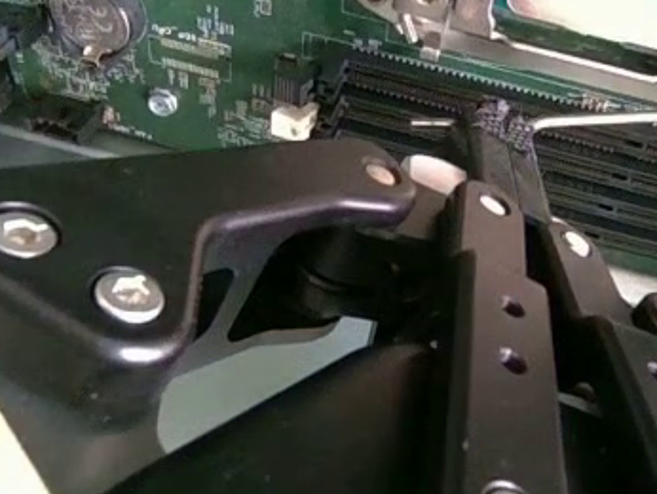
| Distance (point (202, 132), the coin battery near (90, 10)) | 42 mm |
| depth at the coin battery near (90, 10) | 181 mm |
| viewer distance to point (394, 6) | 157 mm |
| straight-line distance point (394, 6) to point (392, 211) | 66 mm |
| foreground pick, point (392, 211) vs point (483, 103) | point (392, 211) |
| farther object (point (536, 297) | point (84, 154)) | point (84, 154) |
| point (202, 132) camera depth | 207 mm |
